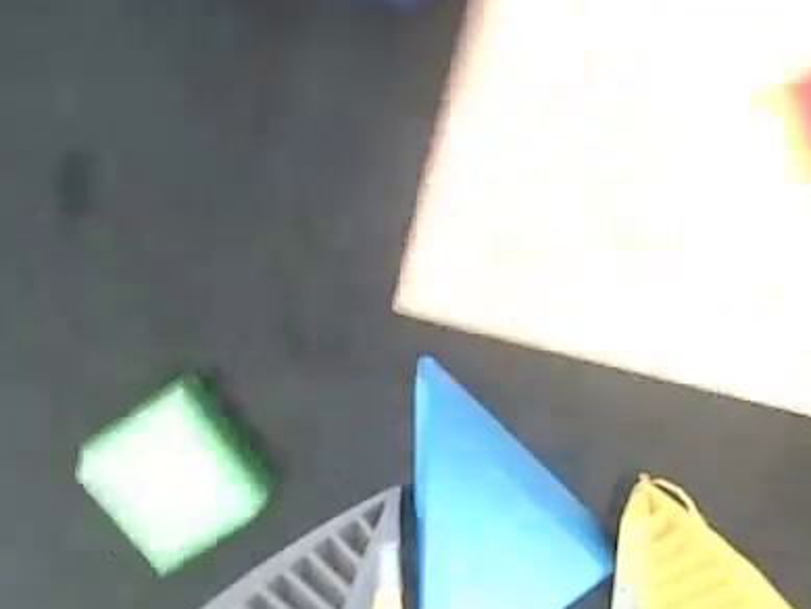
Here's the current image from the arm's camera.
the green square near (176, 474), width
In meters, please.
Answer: 0.043m.
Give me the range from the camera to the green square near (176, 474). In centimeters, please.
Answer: 23.4cm.
